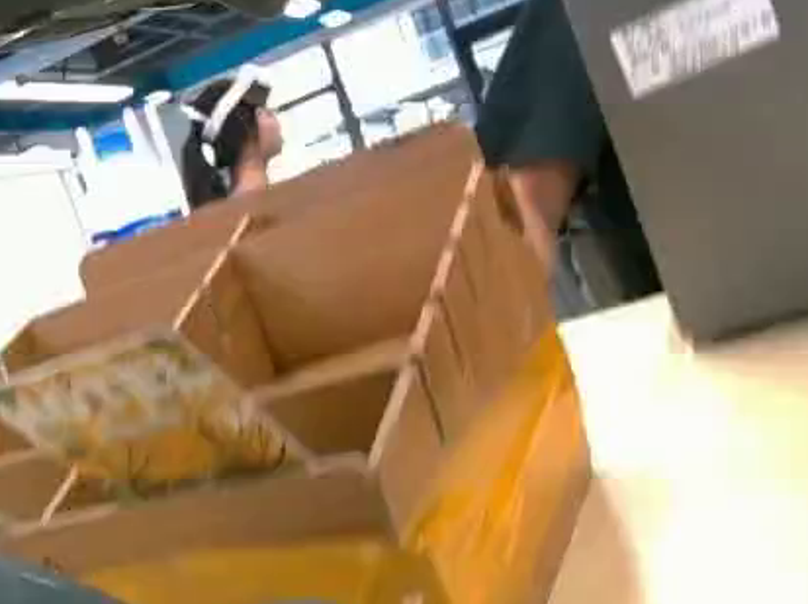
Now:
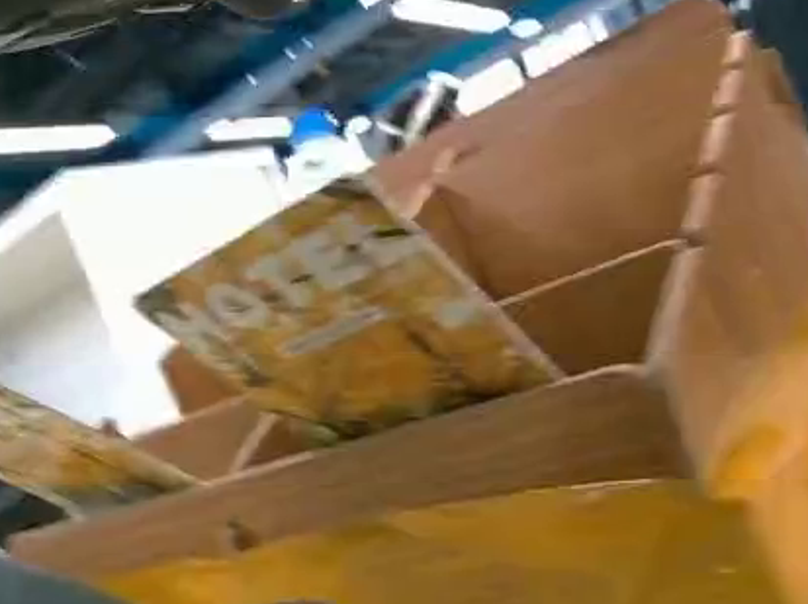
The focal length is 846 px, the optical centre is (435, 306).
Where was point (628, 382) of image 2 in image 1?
[354, 475]
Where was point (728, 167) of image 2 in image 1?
[450, 294]
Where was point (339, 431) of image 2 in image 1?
[138, 491]
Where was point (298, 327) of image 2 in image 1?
[113, 423]
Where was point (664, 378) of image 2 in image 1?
[379, 472]
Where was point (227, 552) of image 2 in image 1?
hidden
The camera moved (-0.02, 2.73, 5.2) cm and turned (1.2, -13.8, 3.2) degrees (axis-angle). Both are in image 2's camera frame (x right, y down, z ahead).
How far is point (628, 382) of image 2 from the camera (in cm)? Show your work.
In image 1: (354, 475)
Lens distortion: small
Without the rotation = (354, 475) rotated by (-1.2, 13.8, -3.2) degrees = (569, 493)
Shift in y = 493 - 382 = 111 px
Pixels from centre = 493 - 306 = 187 px
Depth = (focal length * move down - pixels from centre * move ahead) / shift = (846 * 2.73 - 187 * 5.2) / 111 = (2309.58 - 972.4) / 111 = 1337.18 / 111 = 12.0 cm
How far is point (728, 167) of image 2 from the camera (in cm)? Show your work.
In image 1: (450, 294)
Lens distortion: small
Without the rotation = (450, 294) rotated by (-1.2, 13.8, -3.2) degrees = (658, 305)
Shift in y = 305 - 167 = 138 px
Pixels from centre = 305 - 306 = -1 px
Depth = (focal length * move down - pixels from centre * move ahead) / shift = (846 * 2.73 - (-1) * 5.2) / 138 = (2309.58 - (-5.2)) / 138 = 2314.78 / 138 = 16.8 cm
